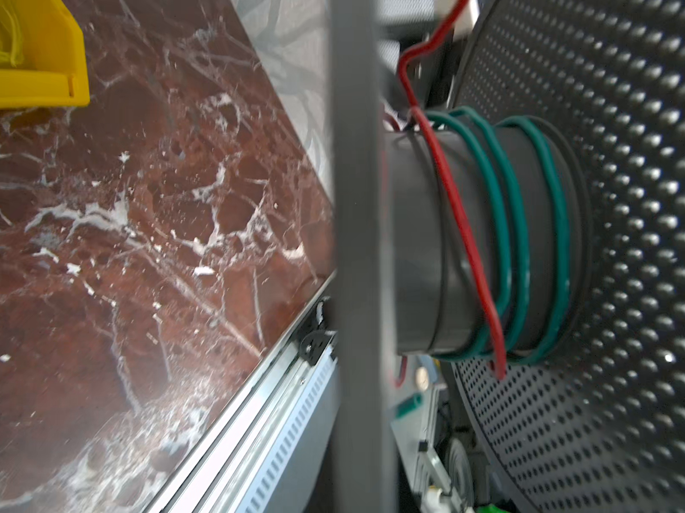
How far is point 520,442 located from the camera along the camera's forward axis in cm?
11.0

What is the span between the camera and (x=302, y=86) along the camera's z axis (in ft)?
2.410

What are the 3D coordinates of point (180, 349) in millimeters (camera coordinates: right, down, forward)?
(-194, 106, 366)

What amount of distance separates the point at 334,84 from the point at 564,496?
0.129 meters

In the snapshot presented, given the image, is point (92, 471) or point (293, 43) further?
point (293, 43)

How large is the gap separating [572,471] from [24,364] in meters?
0.386

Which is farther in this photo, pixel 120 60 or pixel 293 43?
pixel 293 43

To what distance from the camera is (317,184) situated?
0.724m

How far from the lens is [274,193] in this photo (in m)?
0.581

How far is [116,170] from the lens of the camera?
0.365 meters

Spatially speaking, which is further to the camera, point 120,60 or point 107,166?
point 120,60

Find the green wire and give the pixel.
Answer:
[522,231]

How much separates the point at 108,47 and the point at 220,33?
0.823ft

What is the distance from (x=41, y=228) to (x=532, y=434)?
1.367 ft

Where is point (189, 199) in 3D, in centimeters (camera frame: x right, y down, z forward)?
(-21.7, -7.7, 43.1)

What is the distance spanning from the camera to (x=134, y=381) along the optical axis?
0.321 meters

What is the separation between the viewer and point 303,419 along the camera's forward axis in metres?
0.481

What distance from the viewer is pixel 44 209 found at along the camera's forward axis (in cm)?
30.3
